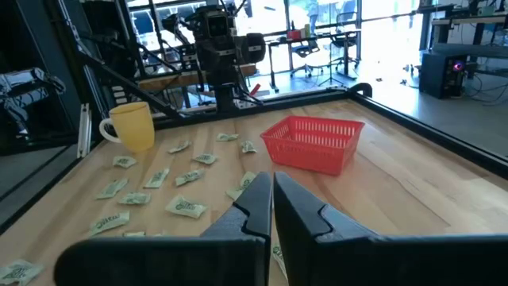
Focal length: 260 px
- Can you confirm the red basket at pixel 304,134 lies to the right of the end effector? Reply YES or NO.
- YES
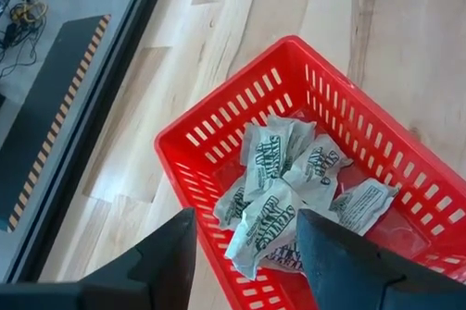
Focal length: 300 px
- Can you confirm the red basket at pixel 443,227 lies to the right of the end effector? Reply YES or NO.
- YES
